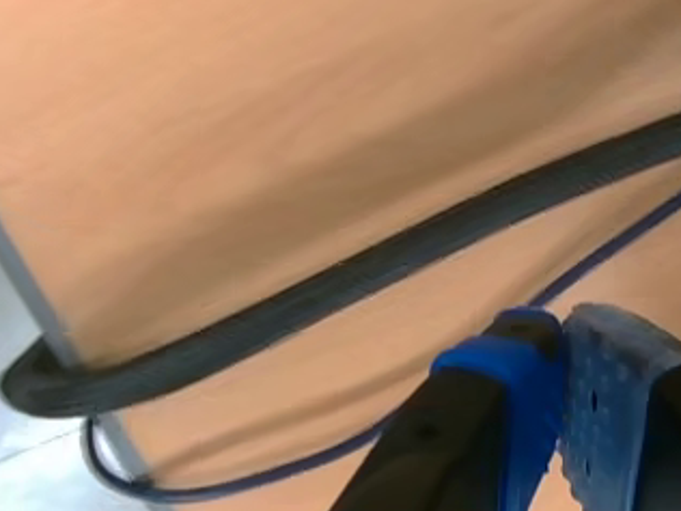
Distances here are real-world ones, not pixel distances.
### Can you estimate how far the point at [188, 287] is from the point at [322, 16]?
99 mm

### Can you estimate how far the point at [130, 421] is from the point at [113, 395]?
28 mm

### Can you estimate how far the point at [479, 223] is from the point at [574, 113]?
55 mm

### Depth of the point at [479, 223] from the viewer?
265 mm

### Looking at this photo, what's the depth of the point at [574, 113]?
283 mm

